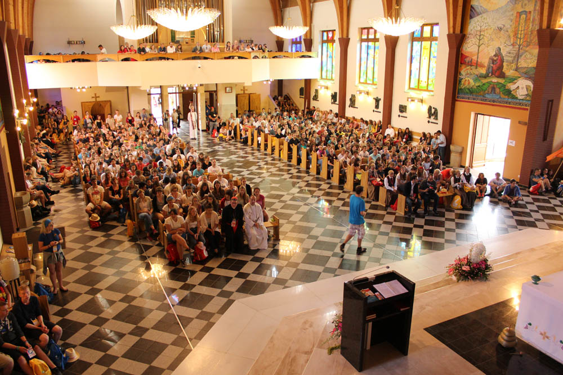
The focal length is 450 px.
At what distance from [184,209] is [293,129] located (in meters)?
9.97

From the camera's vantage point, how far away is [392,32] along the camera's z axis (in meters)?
14.9

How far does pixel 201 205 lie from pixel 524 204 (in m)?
8.75

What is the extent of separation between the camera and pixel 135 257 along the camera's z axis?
913 centimetres

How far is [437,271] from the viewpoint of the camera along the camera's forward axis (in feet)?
27.4

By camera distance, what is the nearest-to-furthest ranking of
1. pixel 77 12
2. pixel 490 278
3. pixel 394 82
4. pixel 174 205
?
pixel 490 278
pixel 174 205
pixel 394 82
pixel 77 12

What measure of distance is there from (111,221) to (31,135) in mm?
9859

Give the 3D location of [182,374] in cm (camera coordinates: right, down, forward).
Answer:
(-128, 241, 576)

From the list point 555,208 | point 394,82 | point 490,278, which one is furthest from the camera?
point 394,82

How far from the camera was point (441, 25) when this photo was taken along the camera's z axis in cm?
1647

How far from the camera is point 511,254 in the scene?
8.65 metres

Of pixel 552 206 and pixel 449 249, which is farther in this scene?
pixel 552 206

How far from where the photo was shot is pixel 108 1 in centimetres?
2400

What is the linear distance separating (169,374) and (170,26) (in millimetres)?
11816

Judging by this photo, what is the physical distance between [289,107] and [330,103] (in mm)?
4248

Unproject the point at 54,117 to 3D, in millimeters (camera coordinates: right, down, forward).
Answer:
(-11366, -3521, 22312)

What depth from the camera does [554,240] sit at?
377 inches

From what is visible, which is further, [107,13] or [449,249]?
[107,13]

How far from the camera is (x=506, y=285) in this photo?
7.09 metres

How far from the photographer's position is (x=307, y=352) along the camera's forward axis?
5617 millimetres

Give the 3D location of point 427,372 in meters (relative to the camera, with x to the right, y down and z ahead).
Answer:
(1.64, 2.08, 5.01)

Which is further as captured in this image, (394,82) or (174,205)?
(394,82)

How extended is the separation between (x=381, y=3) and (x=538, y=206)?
11.4 meters
